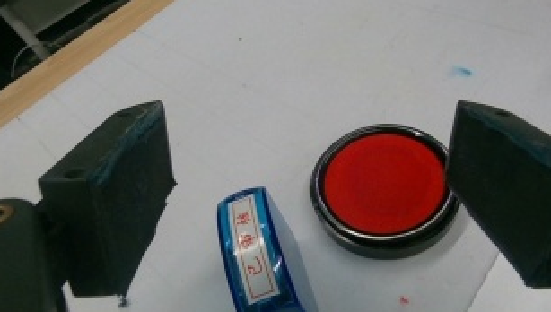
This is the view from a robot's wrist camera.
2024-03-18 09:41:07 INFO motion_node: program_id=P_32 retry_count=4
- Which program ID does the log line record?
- The log line records program ID P_32.
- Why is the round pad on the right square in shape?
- It isn't square; it's round.
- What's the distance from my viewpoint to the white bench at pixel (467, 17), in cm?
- Approximately 25.0 cm.
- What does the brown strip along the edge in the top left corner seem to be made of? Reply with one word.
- Wood
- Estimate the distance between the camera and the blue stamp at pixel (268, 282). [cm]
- Approximately 12.1 cm.
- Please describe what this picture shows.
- Two dark gripper fingers are open above a white surface holding a blue object with a labelled top and a round, black-rimmed container with a red pad inside.
